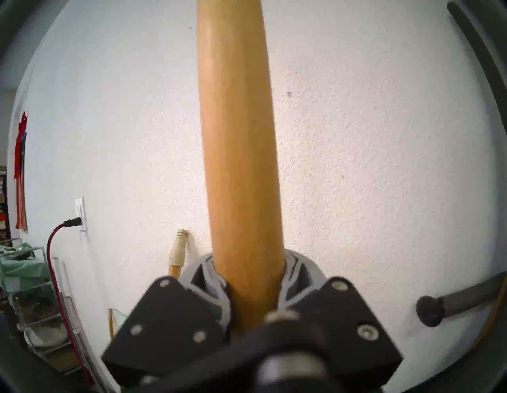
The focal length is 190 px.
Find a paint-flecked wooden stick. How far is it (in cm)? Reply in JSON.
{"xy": [234, 89], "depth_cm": 7.4}
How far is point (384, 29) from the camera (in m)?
0.242
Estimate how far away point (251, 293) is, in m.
0.086
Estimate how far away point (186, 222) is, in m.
0.401
